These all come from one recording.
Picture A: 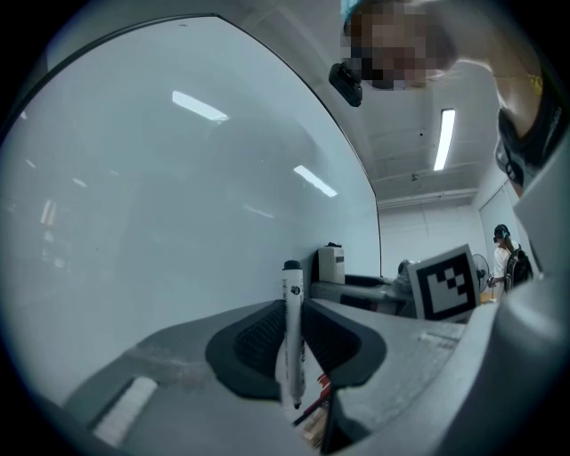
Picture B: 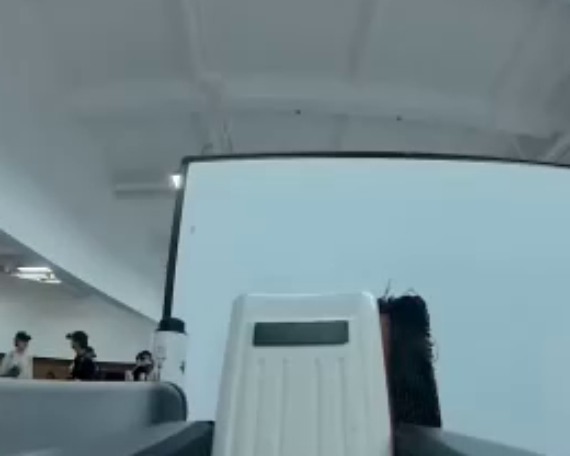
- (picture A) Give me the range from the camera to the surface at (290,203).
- ~7.3 inches
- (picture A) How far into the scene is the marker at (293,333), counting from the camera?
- ~3.7 inches
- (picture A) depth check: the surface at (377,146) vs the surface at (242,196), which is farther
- the surface at (377,146)
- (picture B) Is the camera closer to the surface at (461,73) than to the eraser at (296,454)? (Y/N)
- N
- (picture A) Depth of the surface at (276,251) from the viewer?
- ~6.2 inches
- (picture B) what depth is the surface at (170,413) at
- ~4.9 inches
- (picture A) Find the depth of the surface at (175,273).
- ~3.2 inches
